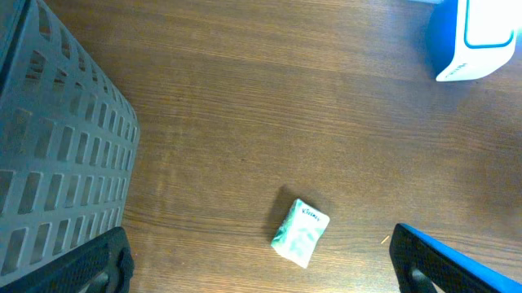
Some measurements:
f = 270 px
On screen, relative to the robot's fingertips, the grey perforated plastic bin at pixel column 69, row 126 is higher.
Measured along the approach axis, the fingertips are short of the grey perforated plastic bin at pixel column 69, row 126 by 12.8 cm.
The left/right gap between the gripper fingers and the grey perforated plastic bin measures 15.6 cm to the left.
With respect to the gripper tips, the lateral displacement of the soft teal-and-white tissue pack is 5.4 cm to the right.
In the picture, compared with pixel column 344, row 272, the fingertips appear higher.
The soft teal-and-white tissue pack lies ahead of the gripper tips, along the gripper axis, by 20.1 cm.
